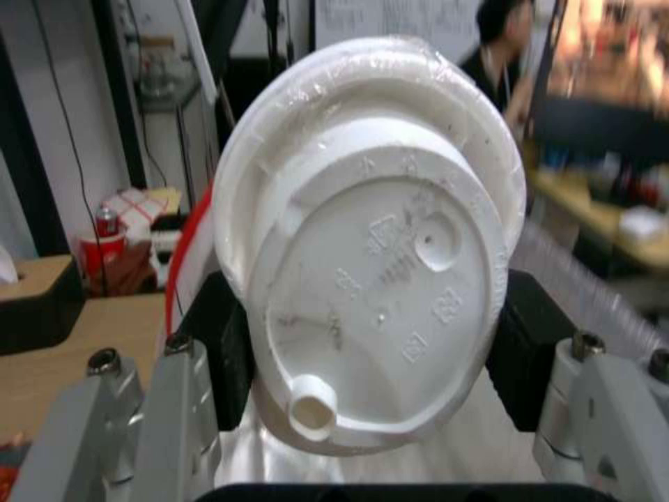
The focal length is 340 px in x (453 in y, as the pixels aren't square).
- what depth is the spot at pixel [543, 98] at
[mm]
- around 1040 mm
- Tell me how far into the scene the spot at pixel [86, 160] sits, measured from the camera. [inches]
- around 40.3 in
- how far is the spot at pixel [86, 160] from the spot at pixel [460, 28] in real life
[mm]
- around 2317 mm
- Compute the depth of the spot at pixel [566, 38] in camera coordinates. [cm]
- around 99.1 cm
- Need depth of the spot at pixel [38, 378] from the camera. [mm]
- around 512 mm
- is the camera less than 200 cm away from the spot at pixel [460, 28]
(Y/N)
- N
